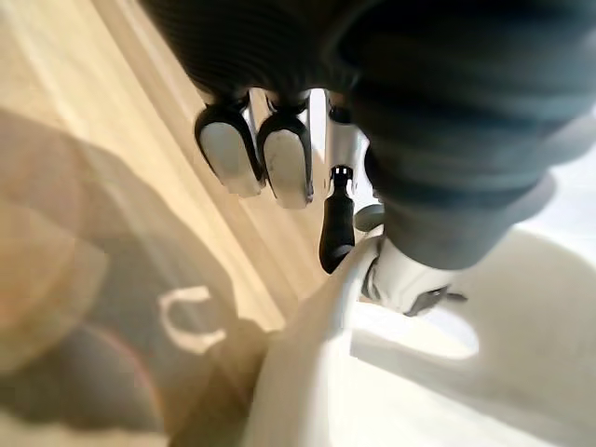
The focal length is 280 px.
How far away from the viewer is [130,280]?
0.324ft

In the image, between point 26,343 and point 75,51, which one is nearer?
point 26,343

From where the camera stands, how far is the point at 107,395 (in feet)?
0.28

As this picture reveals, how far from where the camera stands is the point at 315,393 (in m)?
0.07

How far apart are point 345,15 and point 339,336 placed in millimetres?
71

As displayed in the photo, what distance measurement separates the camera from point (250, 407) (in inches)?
4.54

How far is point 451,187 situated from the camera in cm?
5.7

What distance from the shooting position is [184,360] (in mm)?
105

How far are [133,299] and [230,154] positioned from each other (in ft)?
0.20

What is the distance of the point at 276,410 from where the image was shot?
93mm

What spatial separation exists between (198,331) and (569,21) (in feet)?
0.42

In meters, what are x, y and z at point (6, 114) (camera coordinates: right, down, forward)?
(-0.085, -0.033, 0.079)

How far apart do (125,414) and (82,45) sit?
5.45 inches

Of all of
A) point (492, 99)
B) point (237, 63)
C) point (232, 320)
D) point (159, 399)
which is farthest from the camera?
point (232, 320)

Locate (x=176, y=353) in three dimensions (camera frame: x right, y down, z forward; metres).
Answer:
(-0.048, 0.045, 0.103)

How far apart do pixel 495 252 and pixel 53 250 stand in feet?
0.76

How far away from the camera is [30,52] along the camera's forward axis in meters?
0.09

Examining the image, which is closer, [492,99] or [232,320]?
[492,99]

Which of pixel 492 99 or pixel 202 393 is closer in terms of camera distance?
pixel 492 99

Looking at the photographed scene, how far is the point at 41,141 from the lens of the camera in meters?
0.09

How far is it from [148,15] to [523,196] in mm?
89

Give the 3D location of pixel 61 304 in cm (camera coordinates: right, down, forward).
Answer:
(-7.3, 2.2, 8.4)

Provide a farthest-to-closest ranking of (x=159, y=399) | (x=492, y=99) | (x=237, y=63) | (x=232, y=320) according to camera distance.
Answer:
(x=232, y=320) > (x=159, y=399) > (x=237, y=63) > (x=492, y=99)
